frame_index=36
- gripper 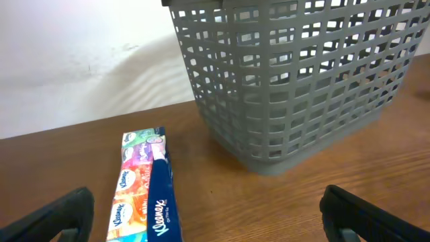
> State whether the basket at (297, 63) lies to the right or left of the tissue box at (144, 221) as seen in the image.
right
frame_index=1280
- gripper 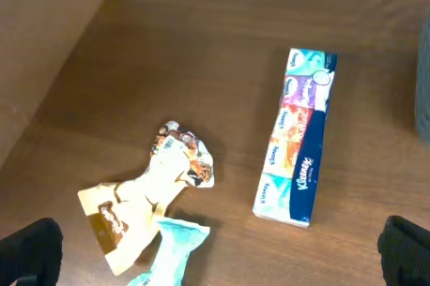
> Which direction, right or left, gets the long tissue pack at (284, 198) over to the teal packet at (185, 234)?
left
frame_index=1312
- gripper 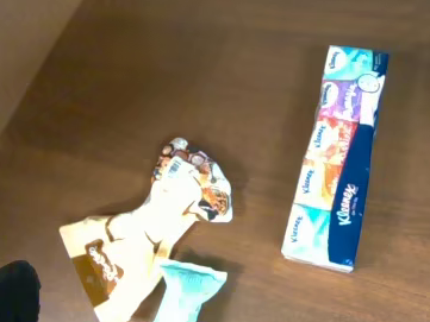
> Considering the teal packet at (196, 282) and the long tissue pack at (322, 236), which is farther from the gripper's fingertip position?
teal packet
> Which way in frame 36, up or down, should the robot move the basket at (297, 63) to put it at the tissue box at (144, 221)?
down
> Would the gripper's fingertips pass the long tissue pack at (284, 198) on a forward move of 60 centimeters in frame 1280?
yes
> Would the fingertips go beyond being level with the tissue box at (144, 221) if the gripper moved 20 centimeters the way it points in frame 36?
yes
